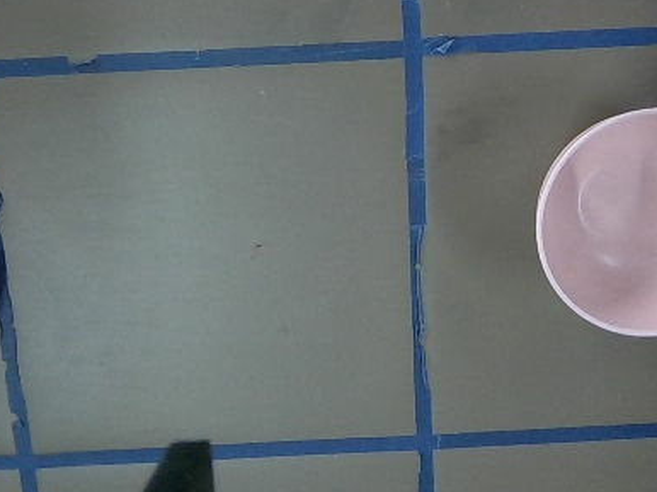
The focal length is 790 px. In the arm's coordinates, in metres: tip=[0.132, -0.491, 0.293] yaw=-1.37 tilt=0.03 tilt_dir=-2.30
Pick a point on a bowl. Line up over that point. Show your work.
Bowl: pixel (654, 222)
Spot straight below the gripper: (405, 205)
Gap right in the image ≈ 0.142 m
Gap up in the image ≈ -0.011 m
Image right, in the arm's axes = (cos(yaw), sin(yaw)) = (cos(-1.37), sin(-1.37)) = (0.199, -0.980)
Image up, in the arm's axes = (-sin(yaw), cos(yaw)) = (0.980, 0.199)
Move = gap right · image right + gap up · image up = 0.142 · (0.199, -0.980) + (-0.011) · (0.980, 0.199) = (0.017, -0.141) m
Target = tip + move = (0.132, -0.491) + (0.017, -0.141) = (0.149, -0.632) m
Distance to move = √(0.017² + (-0.141)²) = 0.142 m
Already lined up (within 0.02 m)? 0.142 ≥ 0.02, so no
